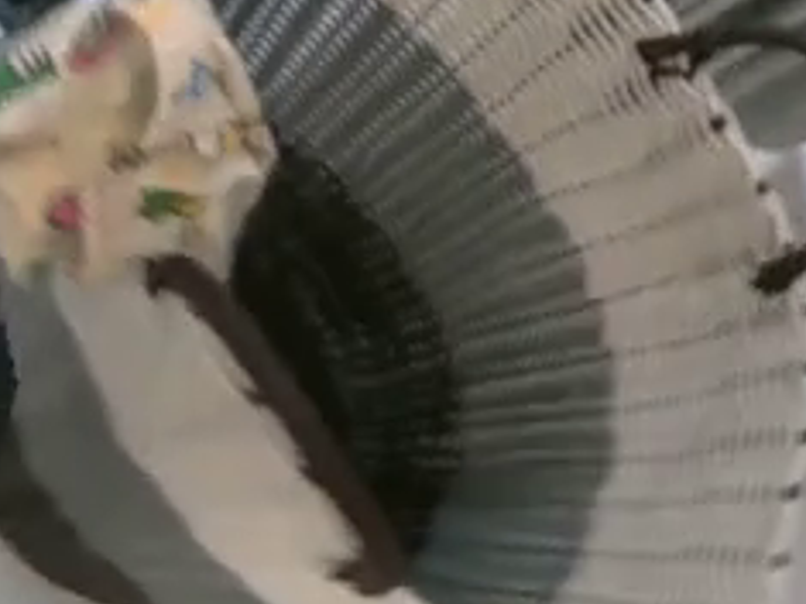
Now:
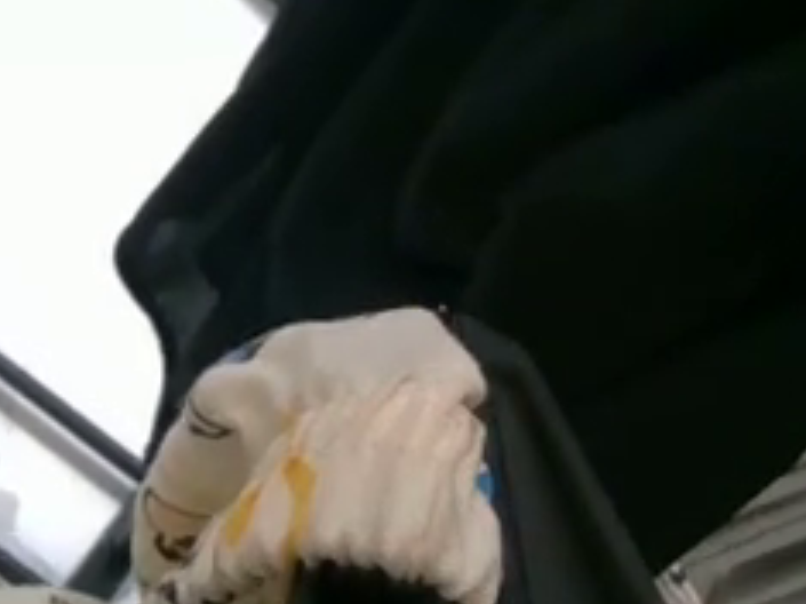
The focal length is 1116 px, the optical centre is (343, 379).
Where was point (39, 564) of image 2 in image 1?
out of view
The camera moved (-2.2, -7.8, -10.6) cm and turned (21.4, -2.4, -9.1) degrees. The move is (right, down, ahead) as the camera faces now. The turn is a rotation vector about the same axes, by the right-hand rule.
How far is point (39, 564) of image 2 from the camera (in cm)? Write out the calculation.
In image 1: out of view, so can't triangulate
Depth by eye ≈ 103.5 cm
